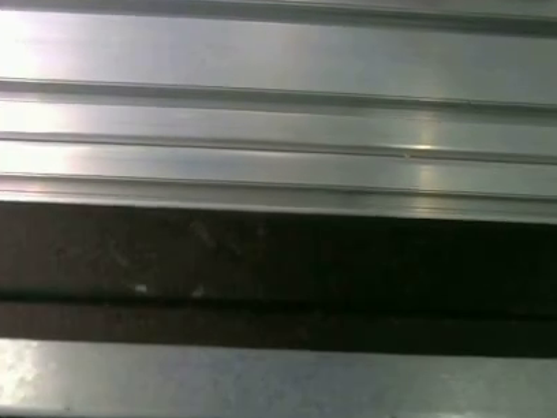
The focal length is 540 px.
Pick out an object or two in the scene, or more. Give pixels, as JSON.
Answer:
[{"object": "case wall", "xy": [219, 379]}]

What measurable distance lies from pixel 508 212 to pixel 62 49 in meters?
0.20

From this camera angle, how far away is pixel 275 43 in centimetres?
23.7

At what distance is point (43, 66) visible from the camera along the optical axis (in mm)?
225

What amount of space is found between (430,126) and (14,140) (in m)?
0.18

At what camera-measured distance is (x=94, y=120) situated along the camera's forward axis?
0.23m

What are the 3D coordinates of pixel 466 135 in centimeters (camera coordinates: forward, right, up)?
(24.1, 8.0, 3.1)

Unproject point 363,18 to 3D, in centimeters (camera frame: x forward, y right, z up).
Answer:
(24.3, 3.6, 8.2)

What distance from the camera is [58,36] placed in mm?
228

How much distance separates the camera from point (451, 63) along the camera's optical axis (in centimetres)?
24.4

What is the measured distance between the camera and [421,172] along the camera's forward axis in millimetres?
237

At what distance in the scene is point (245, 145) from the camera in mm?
231

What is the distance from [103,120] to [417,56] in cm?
13.7

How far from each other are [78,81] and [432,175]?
0.508ft

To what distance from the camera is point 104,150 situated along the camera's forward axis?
224mm

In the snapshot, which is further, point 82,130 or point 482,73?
point 482,73
